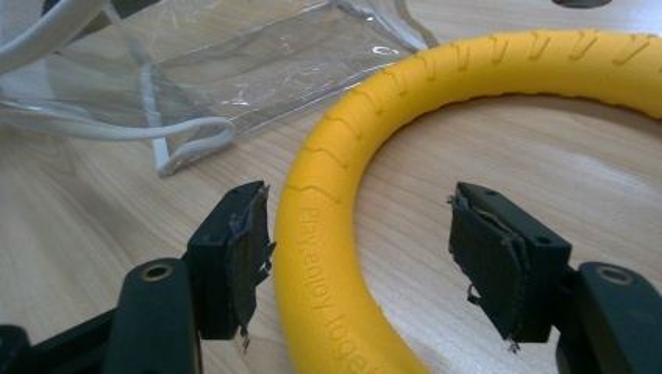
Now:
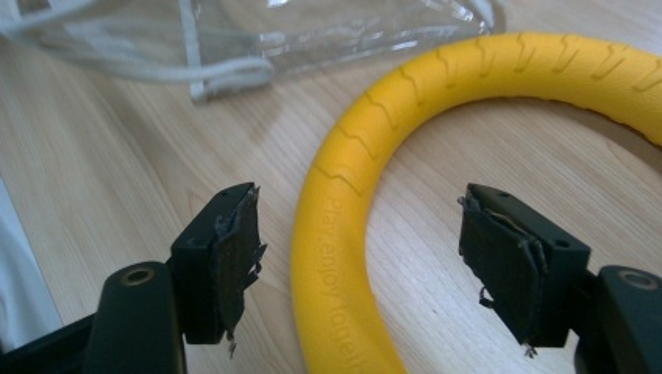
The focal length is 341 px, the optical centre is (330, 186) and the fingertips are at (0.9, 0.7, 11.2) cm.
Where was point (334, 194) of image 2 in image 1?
[309, 204]
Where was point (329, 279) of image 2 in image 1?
[320, 289]
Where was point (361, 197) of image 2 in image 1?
[339, 203]
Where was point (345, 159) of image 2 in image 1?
[314, 171]
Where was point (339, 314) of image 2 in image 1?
[338, 325]
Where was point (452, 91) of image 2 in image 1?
[406, 98]
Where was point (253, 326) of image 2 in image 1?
out of view
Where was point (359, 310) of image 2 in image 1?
[363, 317]
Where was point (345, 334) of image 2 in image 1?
[351, 347]
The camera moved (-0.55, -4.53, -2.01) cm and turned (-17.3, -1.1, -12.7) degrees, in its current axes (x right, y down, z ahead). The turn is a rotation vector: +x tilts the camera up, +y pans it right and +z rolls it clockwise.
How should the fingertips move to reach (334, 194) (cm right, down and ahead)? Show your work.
Match in image 1: (309, 204)
Lens distortion: small
With the camera's turn undone = (309, 204) rotated by (17.3, 1.1, 12.7) degrees = (323, 96)
Shift in y = 96 - 194 = -98 px
Pixels from centre = 96 - 186 = -90 px
Depth = (focal length * move down - pixels from centre * move ahead) / shift = (341 * (-4.53) - (-90) * (-2.01)) / (-98) = (-1544.73 - 180.9) / (-98) = -1725.63 / (-98) = 17.6 cm
Right of the camera = (x - centre x) * depth / focal length = (334 - 330) * 17.6 / 341 = 0.2 cm
Down from the camera = (y - centre y) * depth / focal length = (194 - 186) * 17.6 / 341 = 0.4 cm
From the fingertips = (right, down, depth) - fingertips = (0.2, 0.4, 17.6) - (0.9, 0.7, 11.2) = (-0.7, -0.3, 6.4) cm
Between the fingers? no
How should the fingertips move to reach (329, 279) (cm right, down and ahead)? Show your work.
Match in image 1: (320, 289)
Lens distortion: small
With the camera's turn undone = (320, 289) rotated by (17.3, 1.1, 12.7) degrees = (317, 180)
Shift in y = 180 - 279 = -99 px
Pixels from centre = 180 - 186 = -6 px
Depth = (focal length * move down - pixels from centre * move ahead) / shift = (341 * (-4.53) - (-6) * (-2.01)) / (-99) = (-1544.73 - 12.06) / (-99) = -1556.79 / (-99) = 15.7 cm
Right of the camera = (x - centre x) * depth / focal length = (329 - 330) * 15.7 / 341 = 0.0 cm
Down from the camera = (y - centre y) * depth / focal length = (279 - 186) * 15.7 / 341 = 4.3 cm
From the fingertips = (right, down, depth) - fingertips = (0.0, 4.3, 15.7) - (0.9, 0.7, 11.2) = (-0.9, 3.6, 4.5) cm
Between the fingers? no
